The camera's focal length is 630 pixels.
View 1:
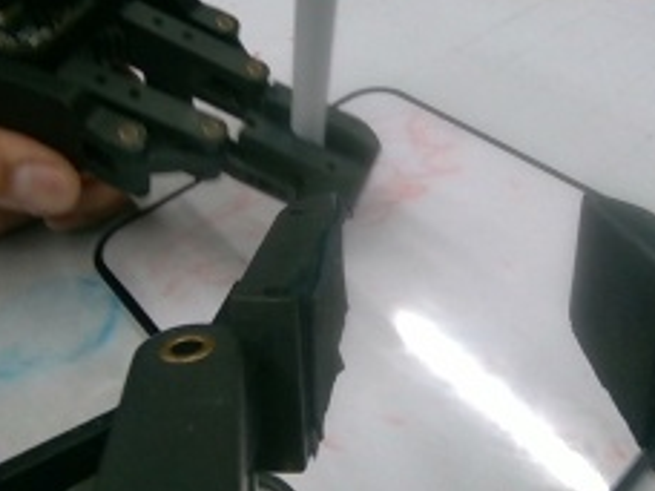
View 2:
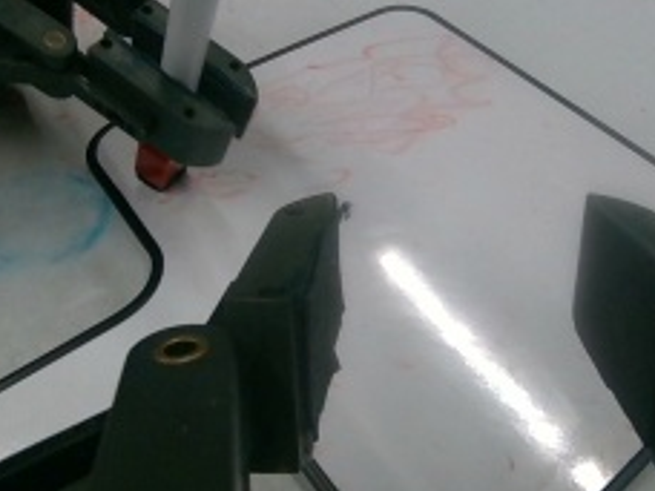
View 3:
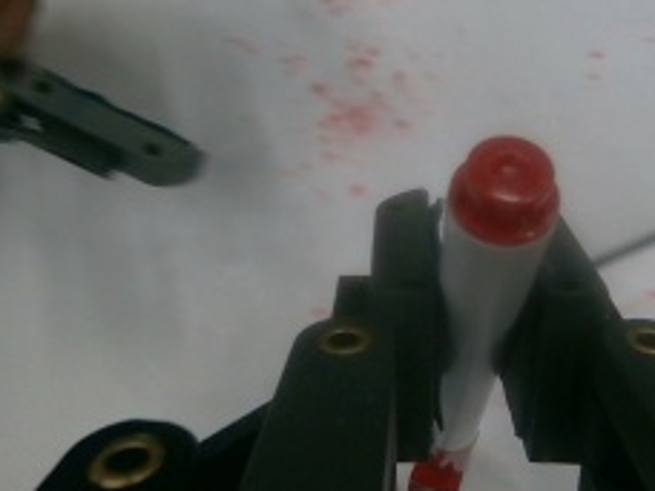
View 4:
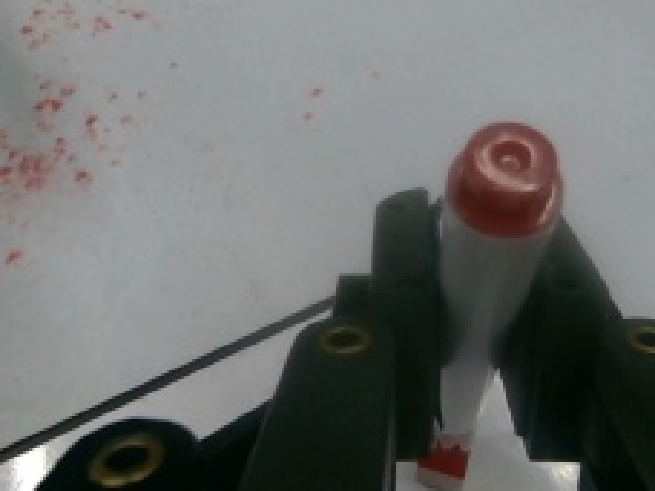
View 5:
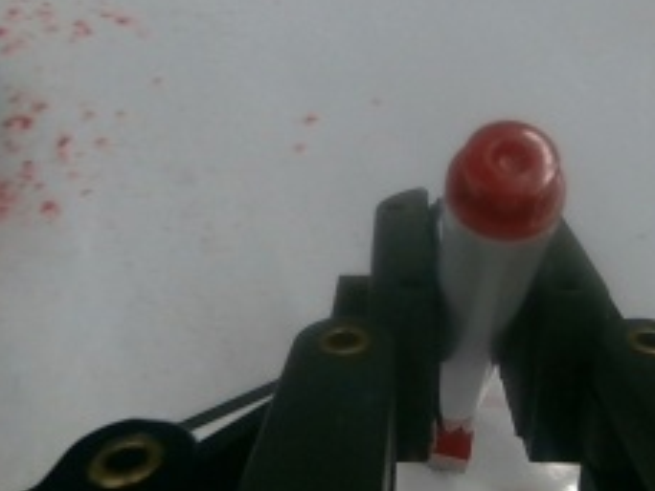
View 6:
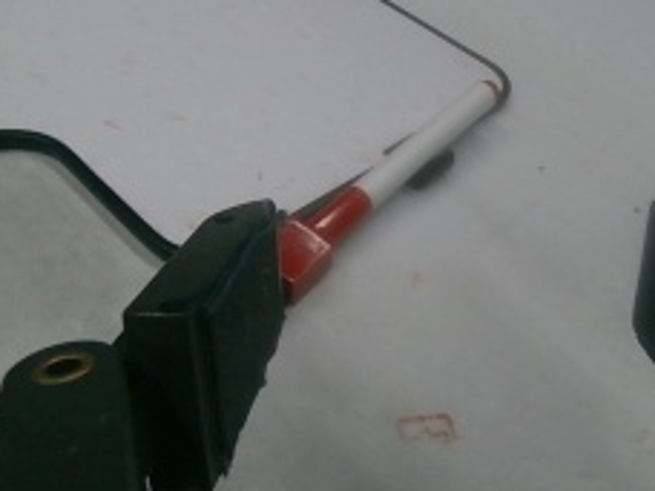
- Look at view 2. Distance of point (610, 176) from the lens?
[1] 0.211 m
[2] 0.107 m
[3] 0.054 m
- 1
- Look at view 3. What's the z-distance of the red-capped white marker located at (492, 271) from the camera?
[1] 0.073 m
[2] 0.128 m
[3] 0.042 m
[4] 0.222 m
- 1
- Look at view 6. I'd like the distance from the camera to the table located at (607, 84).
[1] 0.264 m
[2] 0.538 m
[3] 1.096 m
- 1
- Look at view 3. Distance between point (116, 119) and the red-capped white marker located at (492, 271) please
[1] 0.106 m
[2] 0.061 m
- 1
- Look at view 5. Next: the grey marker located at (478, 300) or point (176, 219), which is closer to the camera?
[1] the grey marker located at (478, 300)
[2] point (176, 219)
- 1
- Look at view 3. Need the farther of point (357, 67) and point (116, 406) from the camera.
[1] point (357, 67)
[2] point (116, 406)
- 1
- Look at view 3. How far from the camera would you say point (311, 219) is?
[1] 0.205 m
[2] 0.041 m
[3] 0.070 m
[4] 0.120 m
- 1
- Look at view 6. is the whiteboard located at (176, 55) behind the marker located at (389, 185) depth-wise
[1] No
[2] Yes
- 2
